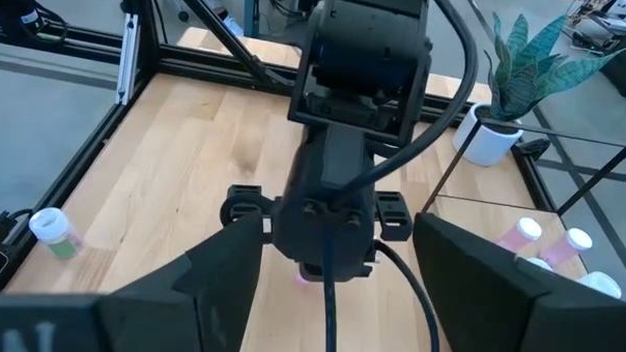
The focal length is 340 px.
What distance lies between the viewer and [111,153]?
0.509 m

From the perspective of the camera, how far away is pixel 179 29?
2.288 m

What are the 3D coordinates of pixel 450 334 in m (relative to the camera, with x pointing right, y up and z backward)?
(0.036, -0.042, -0.088)

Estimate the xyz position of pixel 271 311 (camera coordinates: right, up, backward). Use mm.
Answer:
(-50, -160, -396)

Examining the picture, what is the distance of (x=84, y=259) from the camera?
0.398 m

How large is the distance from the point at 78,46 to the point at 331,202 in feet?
2.411

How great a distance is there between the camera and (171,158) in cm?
52.0

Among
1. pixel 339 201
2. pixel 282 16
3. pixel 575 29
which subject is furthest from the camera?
pixel 575 29

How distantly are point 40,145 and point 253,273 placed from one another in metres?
1.875

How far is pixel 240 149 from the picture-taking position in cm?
55.8

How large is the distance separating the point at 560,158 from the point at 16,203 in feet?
9.601

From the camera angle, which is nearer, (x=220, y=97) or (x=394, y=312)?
(x=394, y=312)

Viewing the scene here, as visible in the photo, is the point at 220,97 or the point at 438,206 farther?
the point at 220,97

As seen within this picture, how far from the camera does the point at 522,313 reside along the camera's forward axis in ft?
0.205

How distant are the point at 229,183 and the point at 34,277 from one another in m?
0.257

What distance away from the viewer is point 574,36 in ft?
11.136

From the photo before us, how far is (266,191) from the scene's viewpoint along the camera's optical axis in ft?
1.680

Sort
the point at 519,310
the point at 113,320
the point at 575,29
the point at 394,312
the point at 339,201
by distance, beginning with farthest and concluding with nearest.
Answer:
the point at 575,29 → the point at 394,312 → the point at 339,201 → the point at 519,310 → the point at 113,320

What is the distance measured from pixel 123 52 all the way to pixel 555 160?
2.460 metres

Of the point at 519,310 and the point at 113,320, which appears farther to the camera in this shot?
the point at 519,310

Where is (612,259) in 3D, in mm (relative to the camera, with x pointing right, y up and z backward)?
(1511, -422, -1708)

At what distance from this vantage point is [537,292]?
61 mm

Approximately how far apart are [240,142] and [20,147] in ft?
4.920
